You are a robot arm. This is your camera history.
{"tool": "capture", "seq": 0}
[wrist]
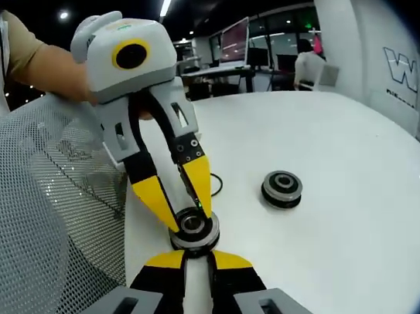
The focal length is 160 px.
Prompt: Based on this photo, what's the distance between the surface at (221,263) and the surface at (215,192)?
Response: Estimated: 9.9 cm.

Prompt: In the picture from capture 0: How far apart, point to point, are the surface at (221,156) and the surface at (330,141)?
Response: ~21.8 cm

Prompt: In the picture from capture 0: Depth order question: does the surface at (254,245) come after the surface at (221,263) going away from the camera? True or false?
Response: true

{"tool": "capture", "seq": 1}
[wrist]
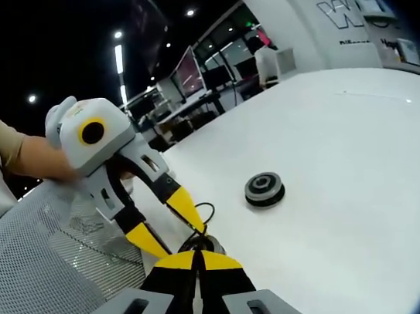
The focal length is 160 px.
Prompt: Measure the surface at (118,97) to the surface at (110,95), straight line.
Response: Estimated: 30.4 cm.

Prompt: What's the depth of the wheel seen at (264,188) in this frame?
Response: Somewhere near 15.9 cm.

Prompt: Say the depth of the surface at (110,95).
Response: 355.8 cm from the camera.

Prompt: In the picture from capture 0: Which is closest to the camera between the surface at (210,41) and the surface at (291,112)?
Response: Should be the surface at (291,112).

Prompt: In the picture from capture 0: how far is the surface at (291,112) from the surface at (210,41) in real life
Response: Around 458.6 cm, point to point.

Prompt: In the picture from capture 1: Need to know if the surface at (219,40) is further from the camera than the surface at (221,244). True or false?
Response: true

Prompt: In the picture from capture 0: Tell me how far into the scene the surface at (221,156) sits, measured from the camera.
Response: The surface at (221,156) sits about 23.7 cm away.

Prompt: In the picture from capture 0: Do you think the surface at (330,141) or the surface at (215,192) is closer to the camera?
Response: The surface at (215,192) is closest.

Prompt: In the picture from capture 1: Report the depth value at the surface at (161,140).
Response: It's roughly 334.1 cm from the lens.

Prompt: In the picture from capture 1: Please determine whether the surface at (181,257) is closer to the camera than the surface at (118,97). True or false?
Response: true

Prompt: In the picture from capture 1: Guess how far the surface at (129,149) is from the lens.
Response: About 15.9 cm.

